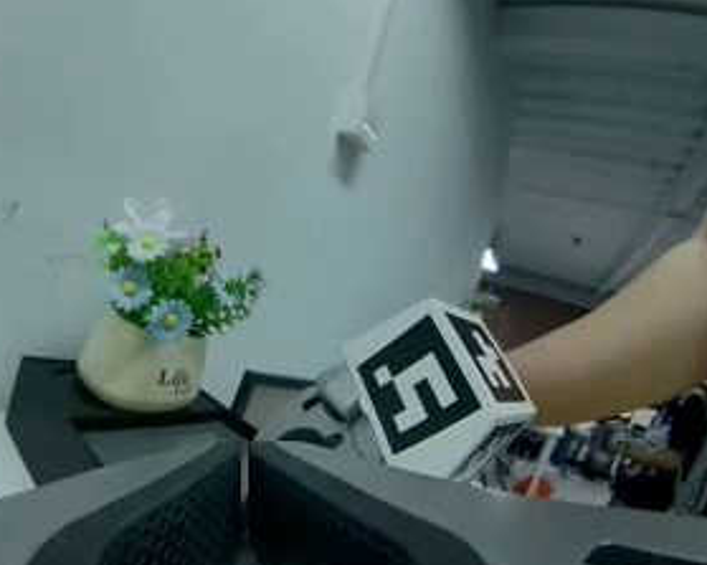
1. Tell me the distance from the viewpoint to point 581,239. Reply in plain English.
The camera is 4.03 m from point 581,239.
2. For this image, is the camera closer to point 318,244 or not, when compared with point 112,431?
No.
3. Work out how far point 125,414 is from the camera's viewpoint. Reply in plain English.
I'd estimate 0.29 m.
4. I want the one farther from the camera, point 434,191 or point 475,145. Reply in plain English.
That would be point 475,145.
